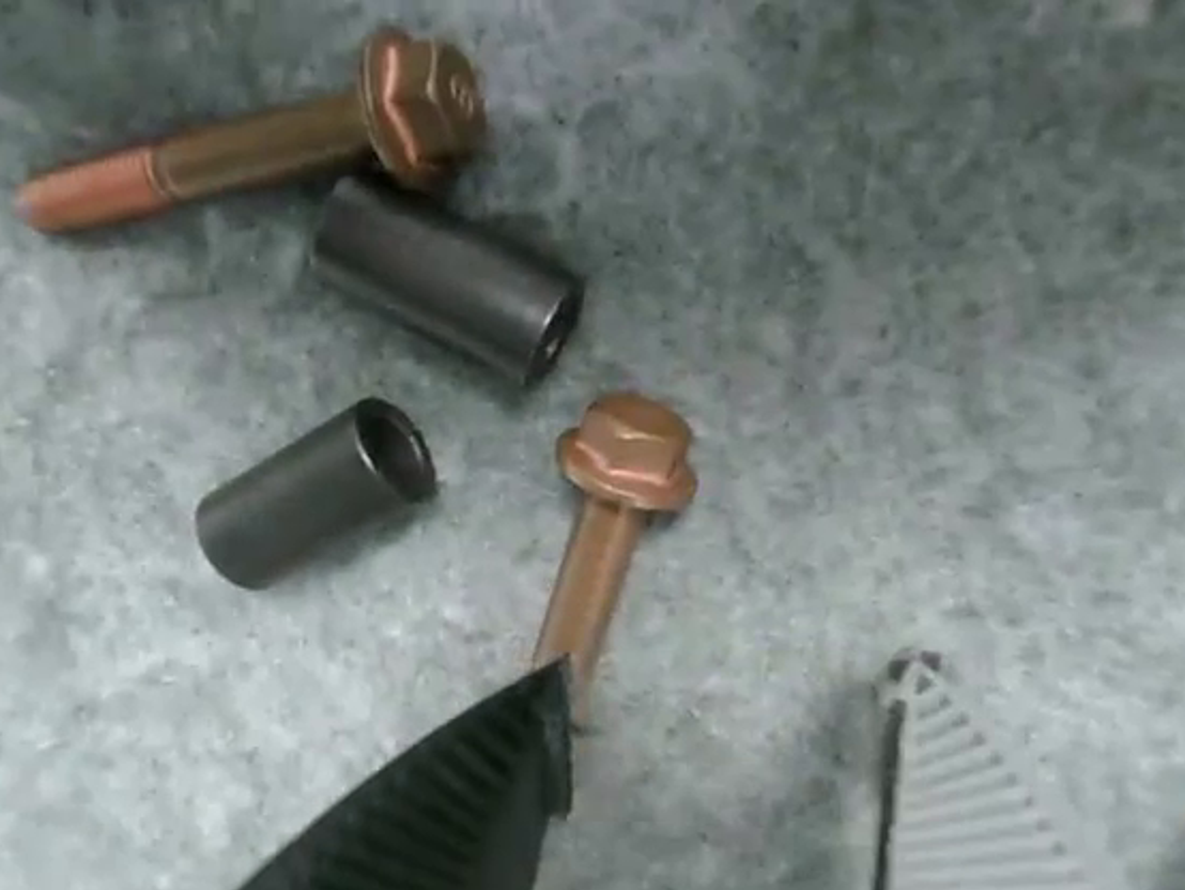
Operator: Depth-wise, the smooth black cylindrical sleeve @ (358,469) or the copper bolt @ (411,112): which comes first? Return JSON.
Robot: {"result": "copper bolt"}
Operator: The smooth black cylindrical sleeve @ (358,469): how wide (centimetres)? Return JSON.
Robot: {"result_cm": 1.6}
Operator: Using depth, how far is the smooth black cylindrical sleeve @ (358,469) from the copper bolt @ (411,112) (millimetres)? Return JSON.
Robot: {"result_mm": 50}
